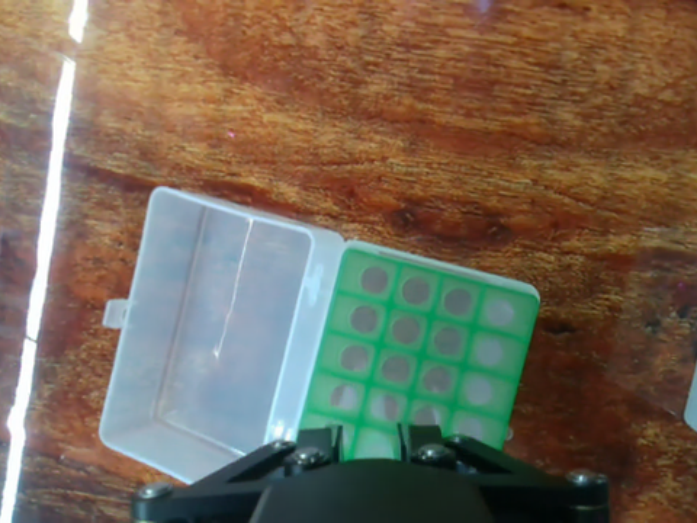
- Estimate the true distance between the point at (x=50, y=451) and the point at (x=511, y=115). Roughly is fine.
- 35 cm
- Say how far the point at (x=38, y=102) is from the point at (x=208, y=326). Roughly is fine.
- 17 cm
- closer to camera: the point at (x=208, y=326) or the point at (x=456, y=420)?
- the point at (x=456, y=420)
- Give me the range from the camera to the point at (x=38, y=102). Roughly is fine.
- 41 cm
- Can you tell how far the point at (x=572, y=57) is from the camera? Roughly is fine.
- 39 cm
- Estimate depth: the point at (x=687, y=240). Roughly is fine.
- 39 cm
